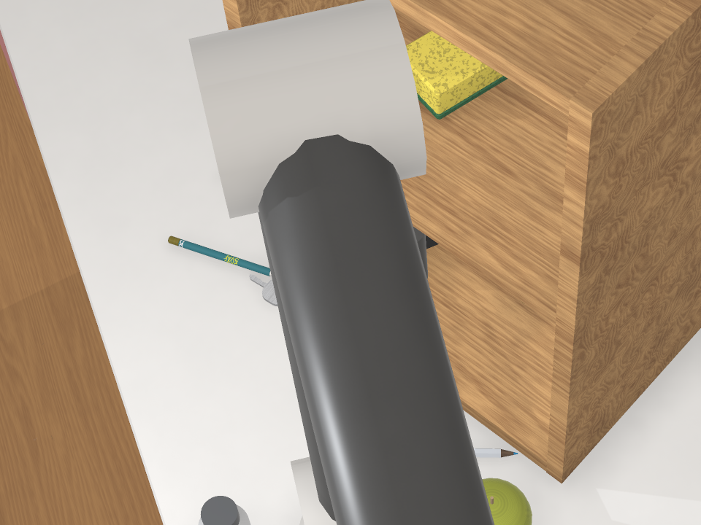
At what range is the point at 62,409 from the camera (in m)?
2.280

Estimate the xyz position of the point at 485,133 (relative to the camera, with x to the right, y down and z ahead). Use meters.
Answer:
(0.105, -0.101, 1.268)

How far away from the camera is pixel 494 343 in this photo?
57.09 inches

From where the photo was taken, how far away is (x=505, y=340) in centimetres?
145.0

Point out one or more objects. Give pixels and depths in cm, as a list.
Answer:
- pen (220, 256): 153.4 cm

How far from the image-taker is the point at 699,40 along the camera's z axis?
3.389 feet

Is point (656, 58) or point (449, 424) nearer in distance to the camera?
point (449, 424)

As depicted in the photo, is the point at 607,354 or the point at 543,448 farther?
the point at 543,448

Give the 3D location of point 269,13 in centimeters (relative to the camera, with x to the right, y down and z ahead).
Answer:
(-6.1, -19.0, 123.7)

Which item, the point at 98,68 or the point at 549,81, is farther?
the point at 98,68

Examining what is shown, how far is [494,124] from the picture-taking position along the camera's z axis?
4.175 feet

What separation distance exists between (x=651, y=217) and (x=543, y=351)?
30.2cm

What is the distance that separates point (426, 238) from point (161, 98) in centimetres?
33.9

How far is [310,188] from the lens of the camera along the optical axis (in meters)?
0.761

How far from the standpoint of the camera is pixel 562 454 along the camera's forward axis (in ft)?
4.410

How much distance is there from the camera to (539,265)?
1198mm

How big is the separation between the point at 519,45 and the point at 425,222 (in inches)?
10.21

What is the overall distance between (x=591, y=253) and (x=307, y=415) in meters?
0.222
